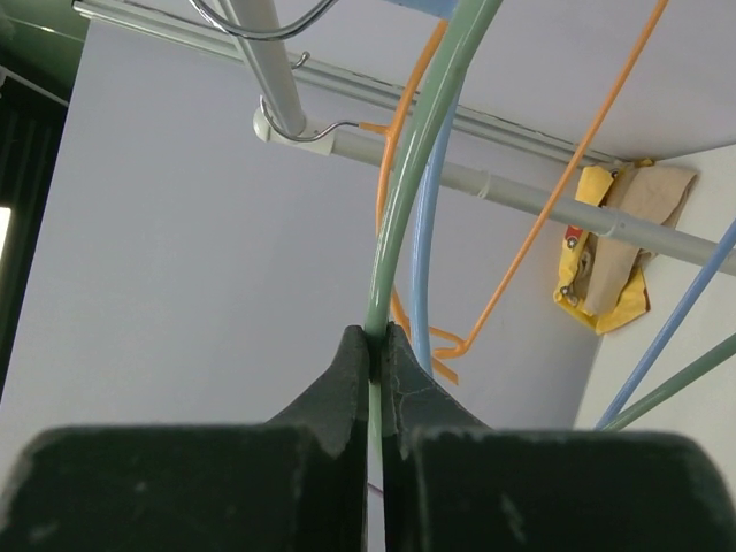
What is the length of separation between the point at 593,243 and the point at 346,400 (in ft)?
2.676

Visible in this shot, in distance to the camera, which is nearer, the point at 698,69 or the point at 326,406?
the point at 326,406

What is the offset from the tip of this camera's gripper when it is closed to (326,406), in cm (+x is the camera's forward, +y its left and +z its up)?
(-6.4, 1.0, -0.5)

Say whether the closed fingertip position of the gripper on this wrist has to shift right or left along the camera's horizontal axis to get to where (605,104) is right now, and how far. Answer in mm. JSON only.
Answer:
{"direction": "right", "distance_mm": 302}

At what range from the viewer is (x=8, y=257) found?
99.87 inches

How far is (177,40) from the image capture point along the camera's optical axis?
0.765 meters

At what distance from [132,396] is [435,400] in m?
0.855

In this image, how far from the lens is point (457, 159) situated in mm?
838

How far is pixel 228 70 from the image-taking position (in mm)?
792

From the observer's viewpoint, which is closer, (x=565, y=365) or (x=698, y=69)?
(x=698, y=69)

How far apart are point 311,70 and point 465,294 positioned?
1.466ft

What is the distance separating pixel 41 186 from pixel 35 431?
220.3 centimetres

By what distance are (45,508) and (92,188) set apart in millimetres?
875

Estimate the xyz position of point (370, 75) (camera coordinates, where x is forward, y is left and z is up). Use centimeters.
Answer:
(78.4, -0.6, 31.6)

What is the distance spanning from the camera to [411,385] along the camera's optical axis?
95 mm

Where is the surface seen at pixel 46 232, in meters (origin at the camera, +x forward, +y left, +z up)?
(0.789, 0.503, 0.068)

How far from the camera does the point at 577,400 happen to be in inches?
35.41

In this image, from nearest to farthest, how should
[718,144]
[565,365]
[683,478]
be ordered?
[683,478], [718,144], [565,365]

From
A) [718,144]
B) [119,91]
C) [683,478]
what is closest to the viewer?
[683,478]

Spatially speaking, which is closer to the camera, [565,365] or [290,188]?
[290,188]

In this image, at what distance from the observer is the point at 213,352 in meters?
0.830

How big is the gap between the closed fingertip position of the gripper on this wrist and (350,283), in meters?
0.692

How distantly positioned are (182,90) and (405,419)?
0.831 meters

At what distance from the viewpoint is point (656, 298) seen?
707 mm

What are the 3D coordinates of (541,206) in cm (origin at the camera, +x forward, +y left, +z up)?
(40.5, -14.3, 5.7)

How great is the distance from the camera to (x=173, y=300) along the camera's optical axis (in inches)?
32.14

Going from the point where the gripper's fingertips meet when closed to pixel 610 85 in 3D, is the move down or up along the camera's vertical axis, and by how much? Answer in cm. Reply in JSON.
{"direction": "up", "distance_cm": 25.0}
